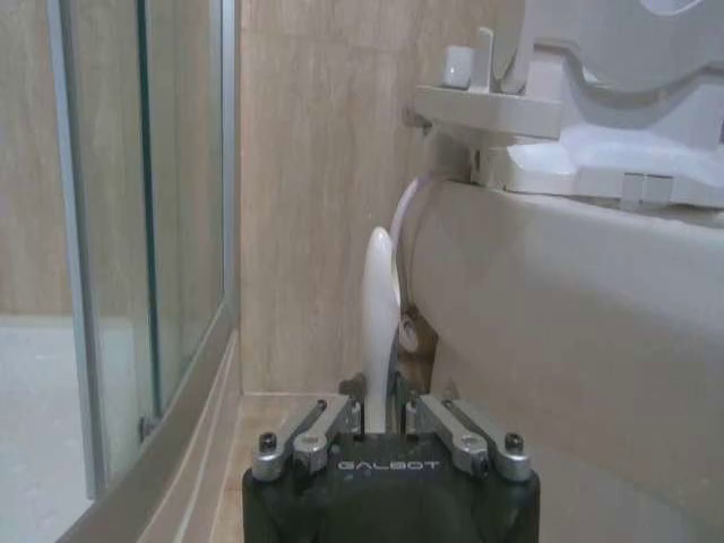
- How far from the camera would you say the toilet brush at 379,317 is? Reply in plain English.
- The depth of the toilet brush at 379,317 is 188mm.
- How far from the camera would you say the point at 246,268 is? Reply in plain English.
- The depth of the point at 246,268 is 814mm.
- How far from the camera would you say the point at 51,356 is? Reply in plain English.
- The depth of the point at 51,356 is 693mm.
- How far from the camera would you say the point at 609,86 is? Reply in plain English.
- The depth of the point at 609,86 is 518mm.
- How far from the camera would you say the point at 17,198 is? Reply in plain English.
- The depth of the point at 17,198 is 717mm.
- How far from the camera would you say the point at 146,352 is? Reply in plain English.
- The depth of the point at 146,352 is 388mm.
